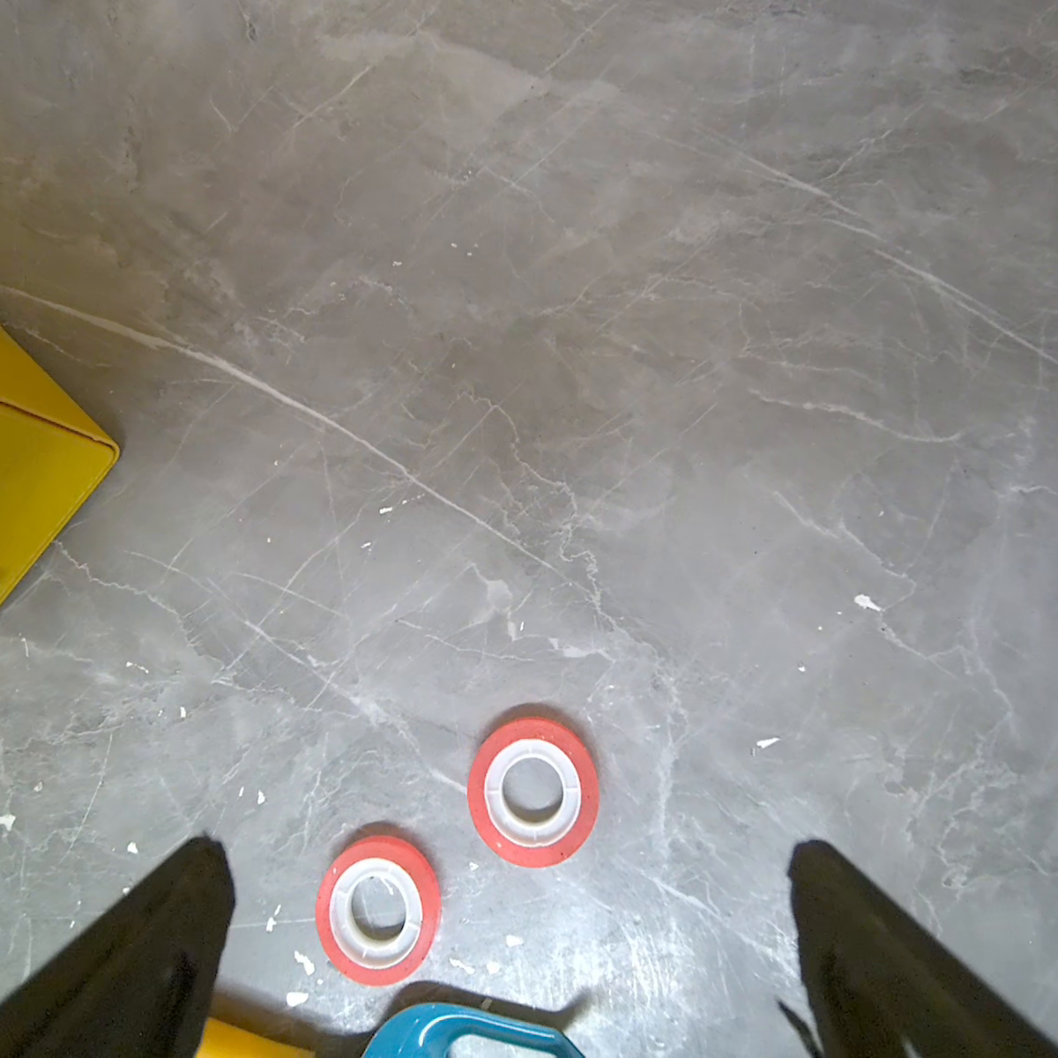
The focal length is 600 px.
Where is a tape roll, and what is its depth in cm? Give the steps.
Position in the image: (533, 843)
Edge pixels: (467, 793), (599, 793)
Size in the image = 599 - 467 = 132 px
Physical size: about 5.4 cm
Depth = focal length * physical size / size in the image = 600 * 5.4 / 132 = 24.5 cm
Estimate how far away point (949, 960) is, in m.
0.070
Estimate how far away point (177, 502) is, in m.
0.288
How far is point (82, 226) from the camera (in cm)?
31.5
